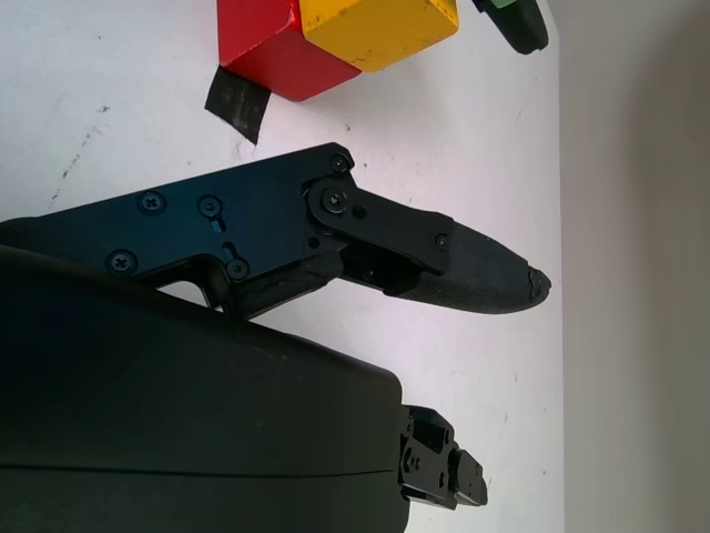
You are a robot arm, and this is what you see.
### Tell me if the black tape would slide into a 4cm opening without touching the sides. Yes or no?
yes

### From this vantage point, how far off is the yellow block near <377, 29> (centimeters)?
17.0

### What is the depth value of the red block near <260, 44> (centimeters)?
17.9

